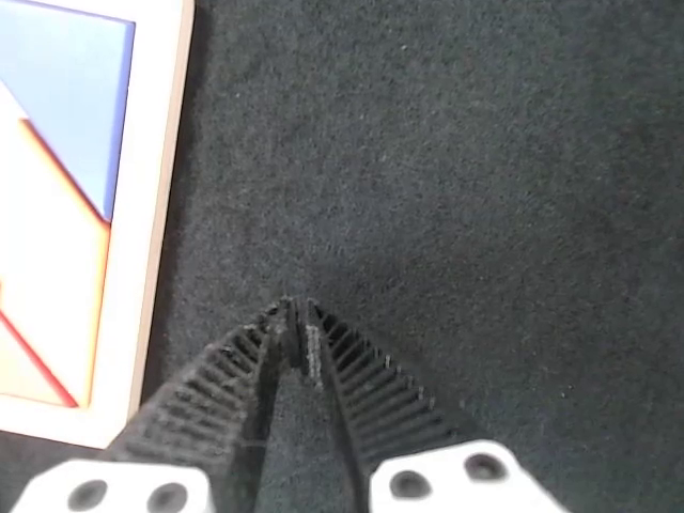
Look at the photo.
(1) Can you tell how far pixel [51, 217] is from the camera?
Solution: The z-distance from the camera to pixel [51, 217] is 126 millimetres.
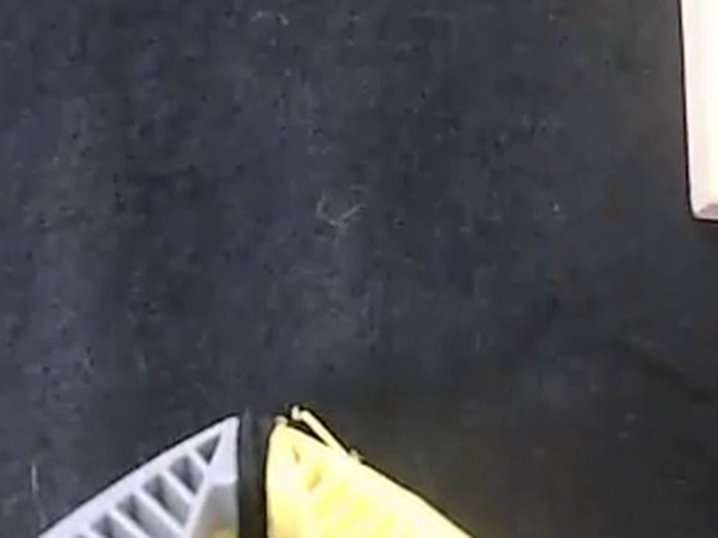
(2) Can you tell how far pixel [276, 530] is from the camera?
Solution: The z-distance from the camera to pixel [276, 530] is 116 millimetres.
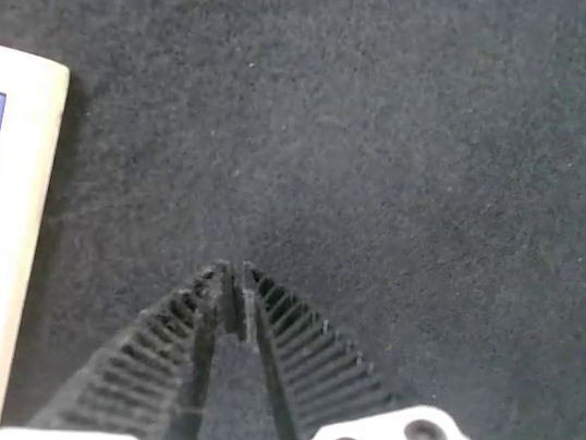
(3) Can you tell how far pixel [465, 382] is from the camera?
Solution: The z-distance from the camera to pixel [465, 382] is 142 millimetres.
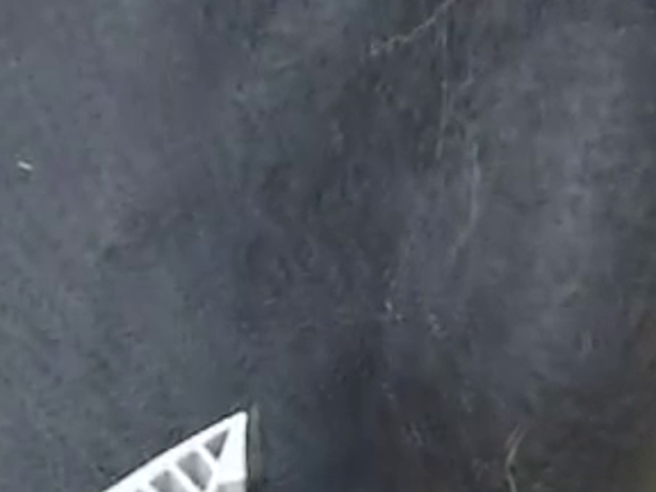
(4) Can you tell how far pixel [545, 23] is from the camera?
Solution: The z-distance from the camera to pixel [545, 23] is 128 millimetres.
